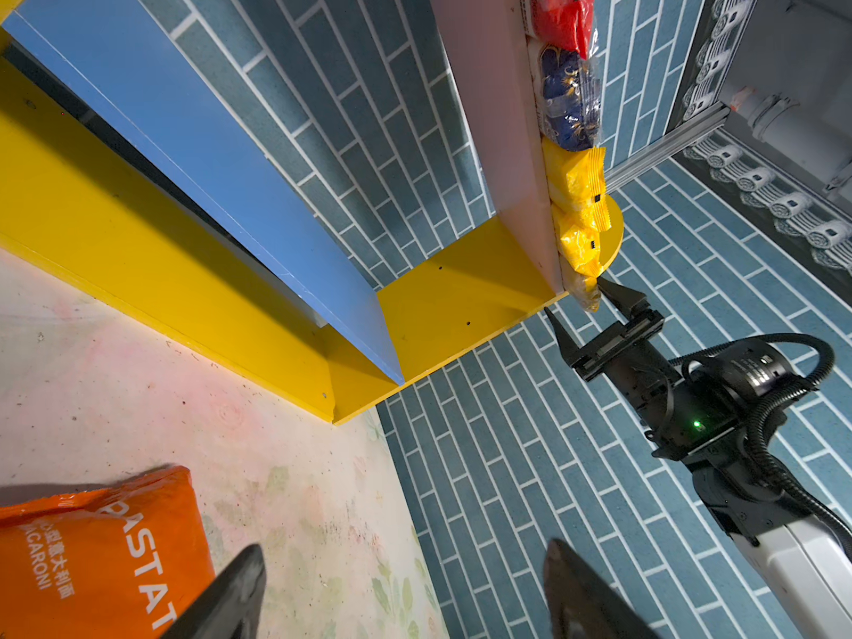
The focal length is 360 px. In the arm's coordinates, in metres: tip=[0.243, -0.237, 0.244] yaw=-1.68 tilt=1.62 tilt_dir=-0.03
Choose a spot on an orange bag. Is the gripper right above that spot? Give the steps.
Orange bag: at (83, 564)
Spot straight below the gripper: below the picture
Offset right in the picture ≈ -0.007 m
Offset up in the picture ≈ 0.074 m
Picture right, in the arm's axes = (cos(yaw), sin(yaw)) = (cos(-1.68), sin(-1.68)) = (-0.109, -0.994)
Picture up, in the arm's axes = (-sin(yaw), cos(yaw)) = (0.994, -0.109)
Move = offset right * picture right + offset up * picture up = -0.007 * (-0.109, -0.994) + 0.074 * (0.994, -0.109) = (0.074, -0.001) m
Target = tip + move = (0.243, -0.237) + (0.074, -0.001) = (0.317, -0.238) m
Distance to move = sqrt(0.074^2 + (-0.001)^2) = 0.074 m
Lined up (within 0.02 m)? 0.074 >= 0.02, so no
